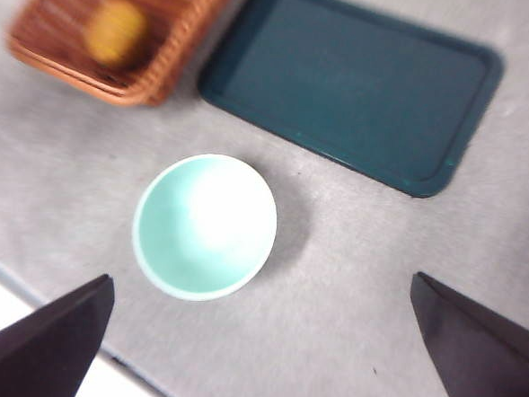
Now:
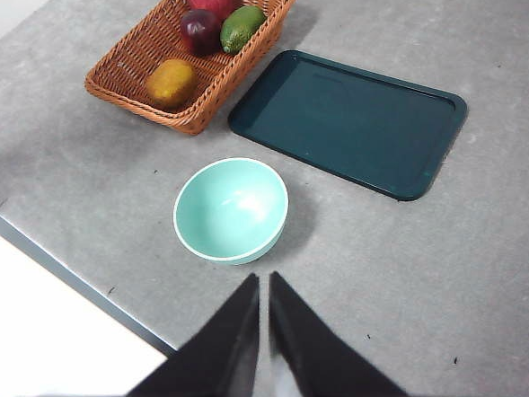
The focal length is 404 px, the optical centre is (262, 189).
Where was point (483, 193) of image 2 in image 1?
[518, 187]
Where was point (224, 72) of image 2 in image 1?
[186, 24]
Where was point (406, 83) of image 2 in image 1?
[425, 31]
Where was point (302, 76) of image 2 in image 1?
[290, 18]
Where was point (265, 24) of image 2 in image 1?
out of view
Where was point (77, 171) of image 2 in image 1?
[18, 157]
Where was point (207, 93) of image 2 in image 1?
[165, 58]
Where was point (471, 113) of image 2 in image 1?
[509, 73]
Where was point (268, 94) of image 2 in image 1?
[248, 46]
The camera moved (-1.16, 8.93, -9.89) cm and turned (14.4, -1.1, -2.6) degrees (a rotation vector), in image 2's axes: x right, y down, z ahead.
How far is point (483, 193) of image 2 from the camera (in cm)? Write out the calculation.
Match in image 1: (518, 187)
Lens distortion: small
Without the rotation = (518, 187) rotated by (-14.4, 1.1, 2.6) degrees = (536, 304)
Shift in y = 304 − 193 = 111 px
Pixels from centre = 304 − 189 = 115 px
Depth = (focal length × move down − pixels from centre × move ahead) / shift = (404 × 8.93 − 115 × (-9.89)) / 111 = (3607.72 − (-1137.35)) / 111 = 4745.07 / 111 = 42.7 cm
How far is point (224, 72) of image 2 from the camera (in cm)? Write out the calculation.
Match in image 1: (186, 24)
Lens distortion: small
Without the rotation = (186, 24) rotated by (-14.4, 1.1, 2.6) degrees = (204, 131)
Shift in y = 131 − 72 = 59 px
Pixels from centre = 131 − 189 = -58 px
Depth = (focal length × move down − pixels from centre × move ahead) / shift = (404 × 8.93 − (-58) × (-9.89)) / 59 = (3607.72 − 573.62) / 59 = 3034.1 / 59 = 51.4 cm
